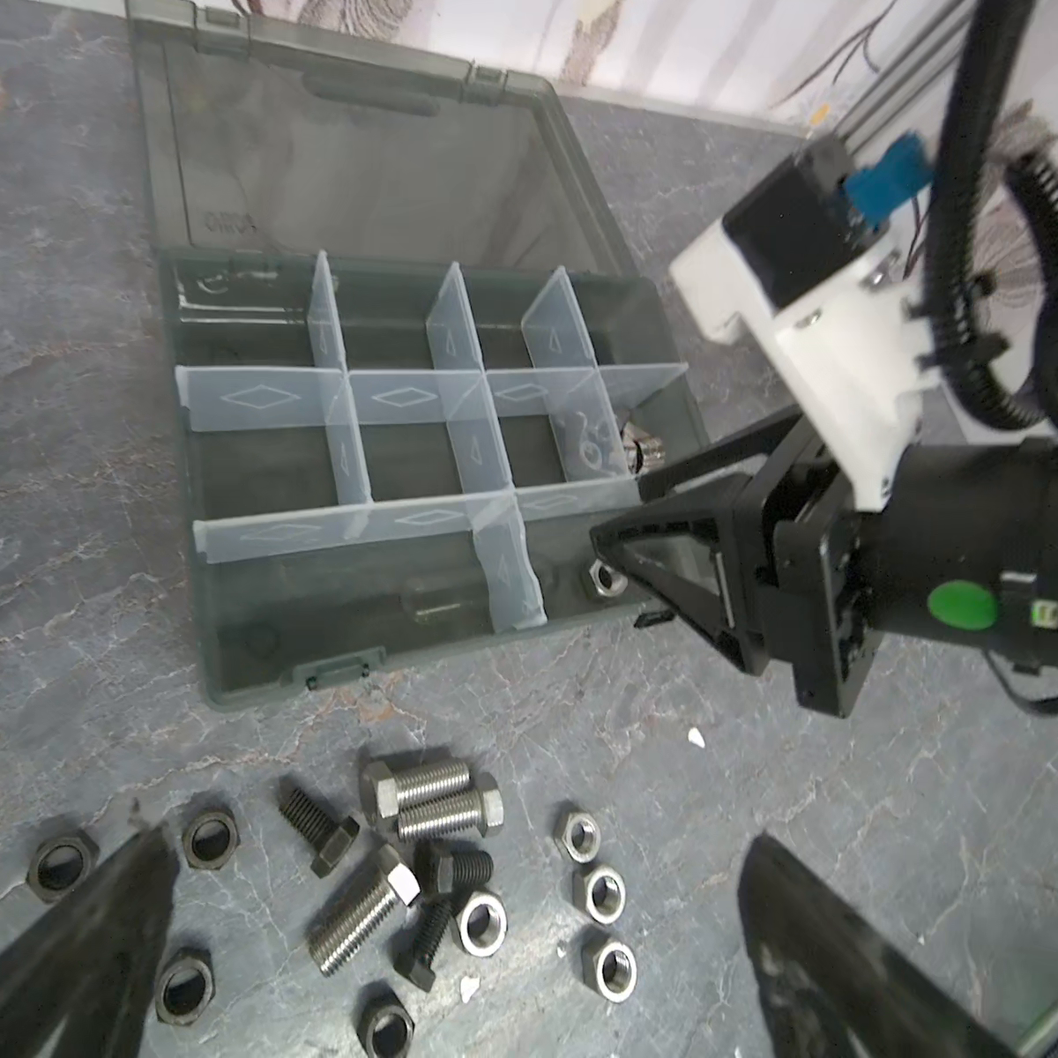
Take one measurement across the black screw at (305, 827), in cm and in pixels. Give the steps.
True size ≈ 3.2 cm
Opposite edges: (281, 813), (346, 853)
Apparent size = √((346 - 281)² + (853 - 813)²) = 76 px
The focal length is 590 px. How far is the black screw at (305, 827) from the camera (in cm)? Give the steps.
Distance = focal length × true size / apparent size = 590 × 3.2 / 76 = 24.8 cm
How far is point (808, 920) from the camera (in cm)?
7.2
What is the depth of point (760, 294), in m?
0.17
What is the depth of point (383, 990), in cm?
25.8
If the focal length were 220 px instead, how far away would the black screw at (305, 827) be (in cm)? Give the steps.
Distance = focal length × true size / apparent size = 220 × 3.2 / 76 = 9.3 cm
